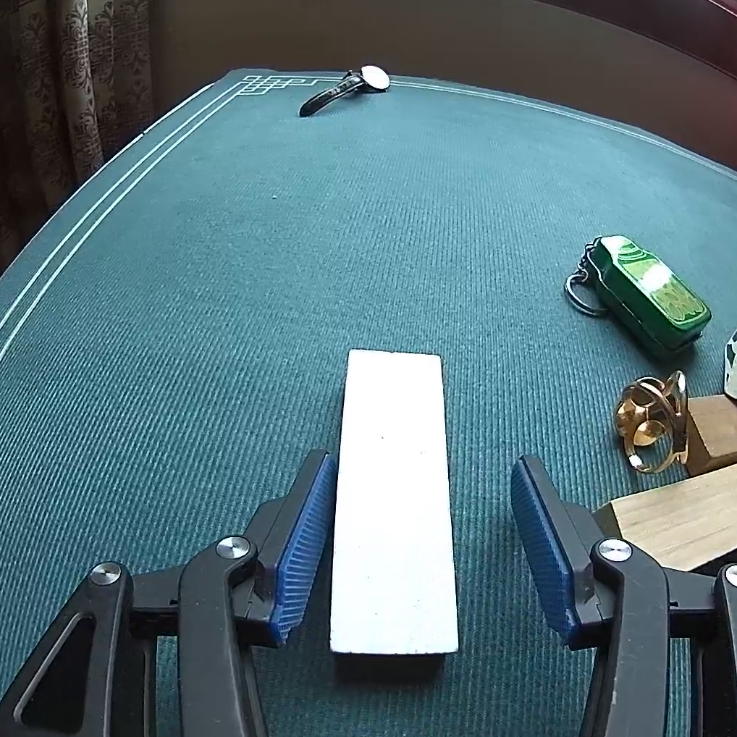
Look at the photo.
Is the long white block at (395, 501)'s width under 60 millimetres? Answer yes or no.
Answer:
Yes
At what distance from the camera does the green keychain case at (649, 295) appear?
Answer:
177 millimetres
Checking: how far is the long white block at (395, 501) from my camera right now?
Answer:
106 millimetres
